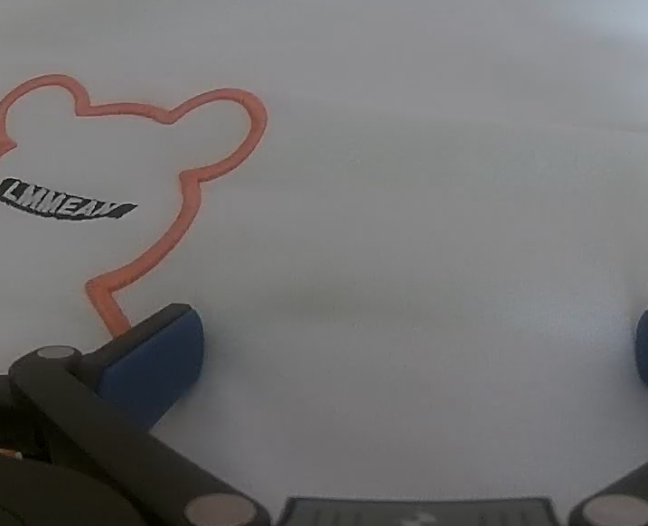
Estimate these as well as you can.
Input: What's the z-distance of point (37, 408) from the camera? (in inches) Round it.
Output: approx. 3 in
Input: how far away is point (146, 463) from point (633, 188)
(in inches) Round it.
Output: approx. 4 in
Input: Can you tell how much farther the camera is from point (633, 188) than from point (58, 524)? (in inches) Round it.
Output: approx. 3 in
